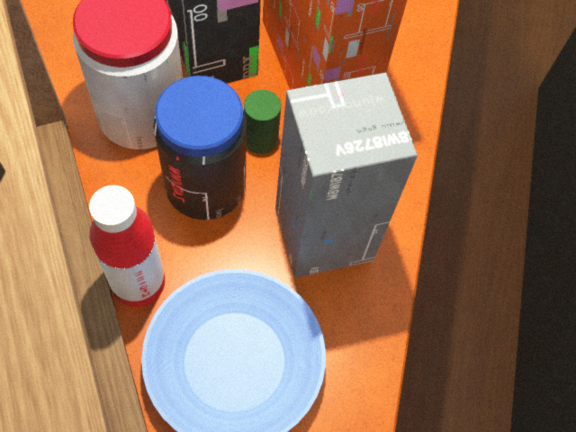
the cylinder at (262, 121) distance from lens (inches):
25.8
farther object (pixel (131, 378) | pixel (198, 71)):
pixel (198, 71)
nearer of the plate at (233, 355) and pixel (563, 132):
plate at (233, 355)
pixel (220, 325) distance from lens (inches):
24.7
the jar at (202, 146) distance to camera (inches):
22.1
